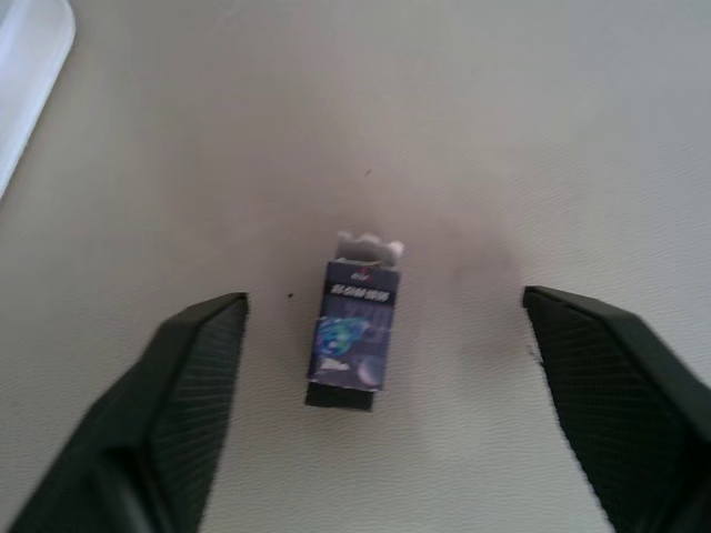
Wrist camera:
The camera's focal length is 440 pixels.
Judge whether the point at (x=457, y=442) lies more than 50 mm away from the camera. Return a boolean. True
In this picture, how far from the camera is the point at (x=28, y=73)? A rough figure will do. Its depth is about 110 mm.
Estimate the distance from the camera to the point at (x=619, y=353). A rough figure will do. Maybe 67 mm.
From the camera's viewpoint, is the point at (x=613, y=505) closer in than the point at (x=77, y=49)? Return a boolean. True
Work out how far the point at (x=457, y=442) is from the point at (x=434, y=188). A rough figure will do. The distance is about 61 mm.
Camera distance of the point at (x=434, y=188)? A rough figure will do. The point at (x=434, y=188) sits about 110 mm away.
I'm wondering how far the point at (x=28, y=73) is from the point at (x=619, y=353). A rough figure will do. Straight line: 145 mm.
